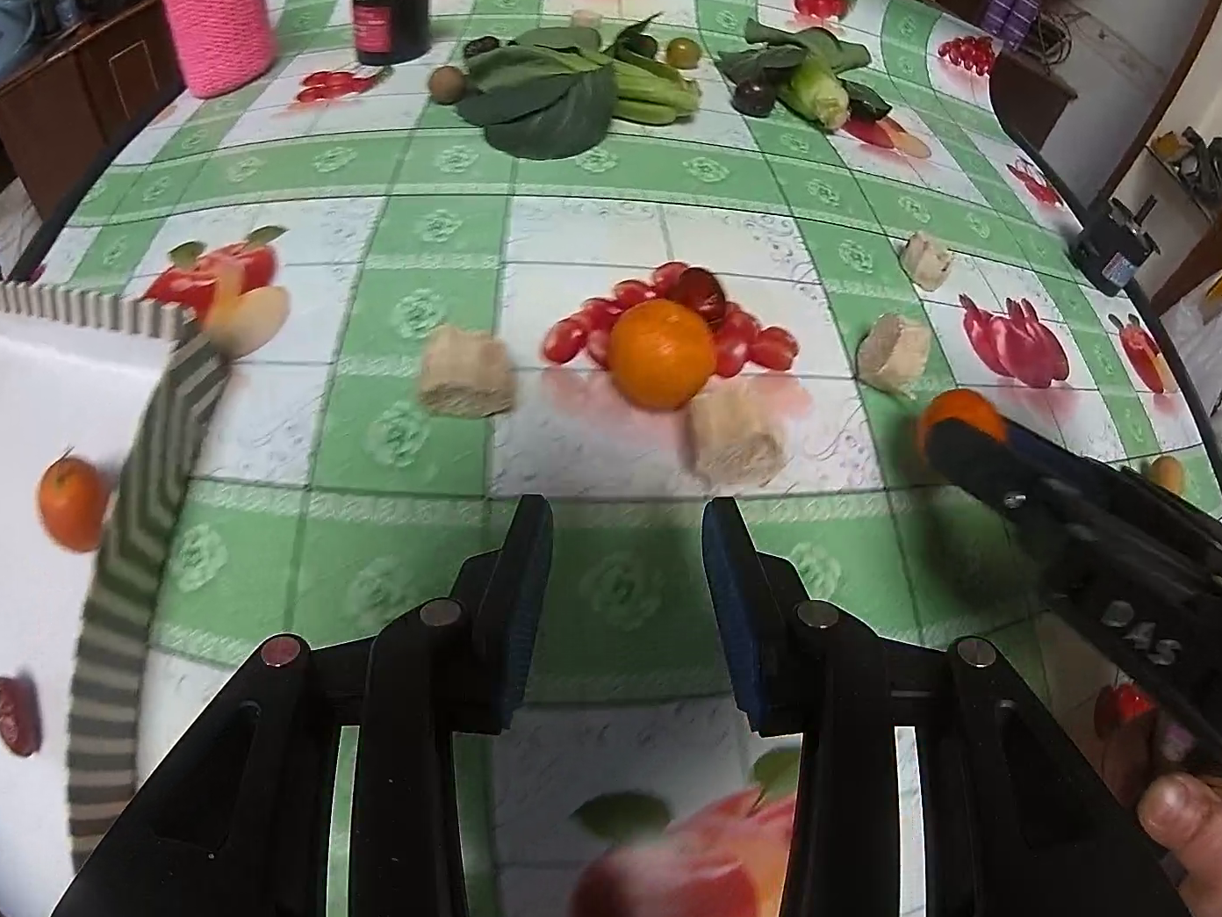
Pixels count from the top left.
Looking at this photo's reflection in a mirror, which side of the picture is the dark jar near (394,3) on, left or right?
right
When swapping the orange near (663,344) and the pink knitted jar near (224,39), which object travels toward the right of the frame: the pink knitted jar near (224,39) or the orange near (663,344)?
the pink knitted jar
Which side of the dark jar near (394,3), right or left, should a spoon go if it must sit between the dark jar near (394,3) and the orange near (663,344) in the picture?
right
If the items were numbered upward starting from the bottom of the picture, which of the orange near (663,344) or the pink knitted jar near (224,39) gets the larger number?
the pink knitted jar
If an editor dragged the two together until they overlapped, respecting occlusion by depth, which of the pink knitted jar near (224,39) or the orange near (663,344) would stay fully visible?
the orange
